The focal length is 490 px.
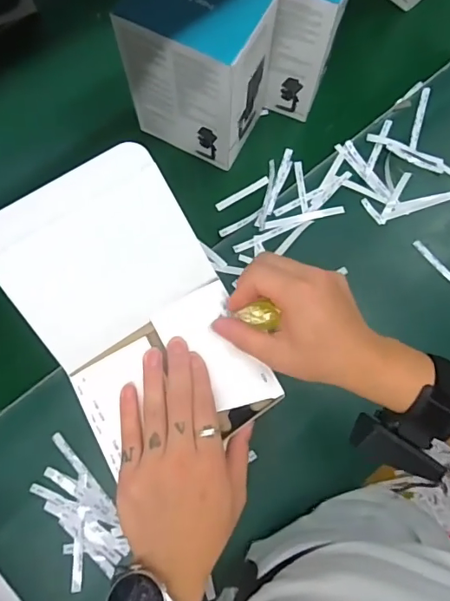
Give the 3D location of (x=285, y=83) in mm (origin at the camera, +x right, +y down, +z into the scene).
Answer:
(86, -307, 661)

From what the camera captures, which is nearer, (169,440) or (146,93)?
(169,440)

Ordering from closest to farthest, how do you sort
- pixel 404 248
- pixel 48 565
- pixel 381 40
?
pixel 48 565
pixel 404 248
pixel 381 40

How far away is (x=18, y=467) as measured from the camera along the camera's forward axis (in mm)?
611

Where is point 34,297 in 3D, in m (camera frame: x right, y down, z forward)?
(-0.148, -0.005, 0.384)

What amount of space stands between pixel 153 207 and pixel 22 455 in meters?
0.386

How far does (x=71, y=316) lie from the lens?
1.315ft

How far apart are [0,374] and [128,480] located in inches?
21.52

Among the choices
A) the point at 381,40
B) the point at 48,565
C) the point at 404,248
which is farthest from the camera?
the point at 381,40

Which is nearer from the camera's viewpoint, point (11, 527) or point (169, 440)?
point (169, 440)

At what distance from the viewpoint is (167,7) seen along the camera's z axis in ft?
1.616

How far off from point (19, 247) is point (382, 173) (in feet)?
1.738

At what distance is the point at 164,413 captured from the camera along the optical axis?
38.7 centimetres

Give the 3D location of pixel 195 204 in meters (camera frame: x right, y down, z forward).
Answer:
(-0.042, -0.141, 0.693)

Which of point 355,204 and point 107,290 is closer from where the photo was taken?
point 107,290

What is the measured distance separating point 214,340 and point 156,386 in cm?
6.0

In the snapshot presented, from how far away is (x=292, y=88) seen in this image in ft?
2.175

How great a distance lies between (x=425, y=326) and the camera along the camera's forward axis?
67.6 centimetres

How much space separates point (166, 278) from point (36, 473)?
340mm

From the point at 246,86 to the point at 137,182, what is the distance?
10.47 inches

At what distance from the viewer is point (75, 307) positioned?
1.312 ft

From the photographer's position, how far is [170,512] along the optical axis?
365mm

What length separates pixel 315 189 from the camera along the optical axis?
2.279ft
